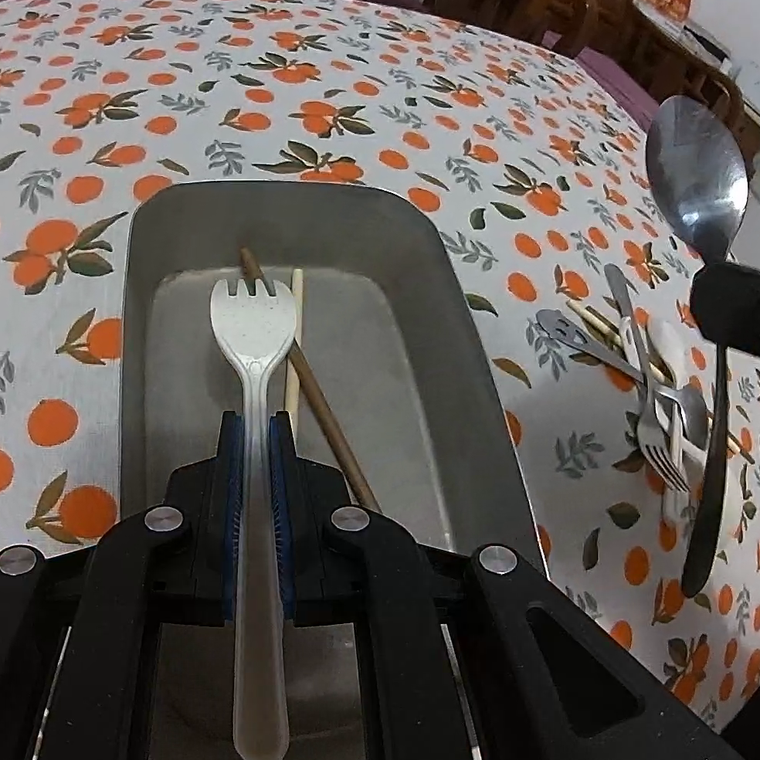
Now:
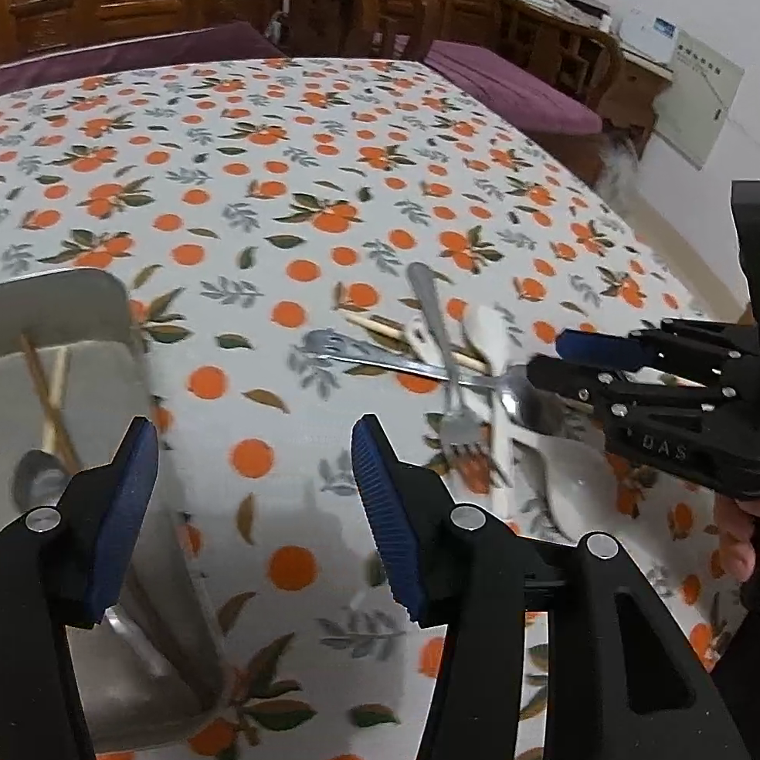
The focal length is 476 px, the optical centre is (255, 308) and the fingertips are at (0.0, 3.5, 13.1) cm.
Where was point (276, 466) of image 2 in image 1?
[523, 440]
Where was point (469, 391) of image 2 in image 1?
[657, 398]
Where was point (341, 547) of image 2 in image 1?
[570, 528]
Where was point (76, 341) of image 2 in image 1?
[316, 267]
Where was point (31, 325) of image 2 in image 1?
[265, 236]
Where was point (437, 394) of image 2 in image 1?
[634, 395]
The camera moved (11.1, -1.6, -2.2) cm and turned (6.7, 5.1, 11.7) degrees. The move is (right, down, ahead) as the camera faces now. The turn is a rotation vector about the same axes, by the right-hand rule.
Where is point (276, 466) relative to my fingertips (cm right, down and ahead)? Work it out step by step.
Match in image 1: (523, 440)
Lens distortion: too large to triangulate
Depth by eye ≈ 21.9 cm
Right of the camera ≈ 1.0 cm
Down from the camera ≈ 7.6 cm
From the fingertips = (right, down, depth) − fingertips = (1.0, 7.6, 21.9) − (0.0, 3.5, 13.1) = (1.0, 4.1, 8.8) cm
Would closing now pinch that exact spot? no
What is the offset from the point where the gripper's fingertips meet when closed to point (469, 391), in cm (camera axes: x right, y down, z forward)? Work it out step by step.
Match in image 1: (657, 398)
Lens distortion: too large to triangulate
Depth by eye ≈ 25.1 cm
Right of the camera ≈ 12.3 cm
Down from the camera ≈ 4.8 cm
From the fingertips = (right, down, depth) − fingertips = (12.3, 4.8, 25.1) − (0.0, 3.5, 13.1) = (12.3, 1.3, 12.0) cm
Would closing now pinch that exact spot? no
